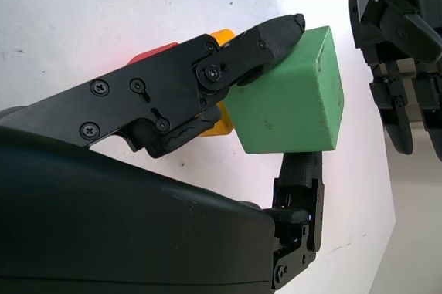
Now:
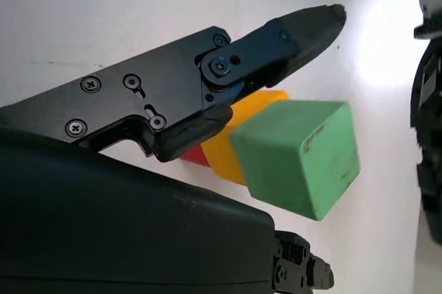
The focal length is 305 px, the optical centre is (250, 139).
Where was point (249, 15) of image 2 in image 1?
out of view
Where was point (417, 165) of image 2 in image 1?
[370, 83]
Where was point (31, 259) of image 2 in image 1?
on the gripper
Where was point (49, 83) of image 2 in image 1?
out of view
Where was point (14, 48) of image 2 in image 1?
out of view
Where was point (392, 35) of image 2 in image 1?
out of view
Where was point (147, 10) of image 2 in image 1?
out of view
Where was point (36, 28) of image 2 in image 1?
out of view
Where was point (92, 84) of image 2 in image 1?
on the gripper
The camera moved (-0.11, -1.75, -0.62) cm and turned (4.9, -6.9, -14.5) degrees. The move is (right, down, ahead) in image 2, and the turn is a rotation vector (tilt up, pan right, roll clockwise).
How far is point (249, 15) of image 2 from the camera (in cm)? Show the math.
Match in image 1: out of view, so can't triangulate
Estimated depth ≈ 29.2 cm
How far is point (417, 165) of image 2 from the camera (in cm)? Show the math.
Match in image 1: (370, 83)
Lens distortion: small
Corrected for the turn = (370, 83) rotated by (-4.9, 6.9, 14.5) degrees = (421, 145)
Parallax in y = 145 - 165 = -20 px
Pixels from centre = 145 - 139 = 6 px
Depth = (focal length * move down - pixels from centre * move ahead) / parallax = (305 * (-1.75) - 6 * (-0.62)) / (-20) = (-533.75 - (-3.72)) / (-20) = -530.03 / (-20) = 26.5 cm
